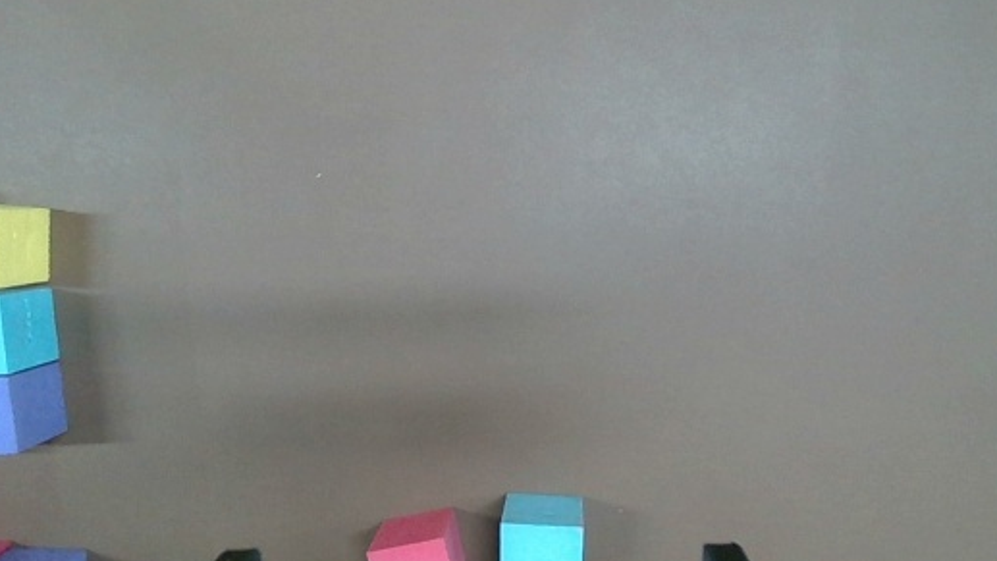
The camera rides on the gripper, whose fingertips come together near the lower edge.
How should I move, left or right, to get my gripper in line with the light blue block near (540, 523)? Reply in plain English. To line up with the light blue block near (540, 523), the gripper must shift right.
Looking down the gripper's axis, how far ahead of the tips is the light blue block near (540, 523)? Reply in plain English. Moving straight along its axis, the tool tip reaches the level of the light blue block near (540, 523) after 37.4 cm.
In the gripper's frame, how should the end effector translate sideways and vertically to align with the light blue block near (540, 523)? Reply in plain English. The in-plane displacement from the gripper axis to the light blue block near (540, 523) amounts to 1.9 cm to the right and 16.2 cm down.
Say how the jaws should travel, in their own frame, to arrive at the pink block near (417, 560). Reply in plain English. Measured from the fingertips in the gripper frame, the pink block near (417, 560) lies 7.3 cm to the left, 18.8 cm down and 36.9 cm forward.
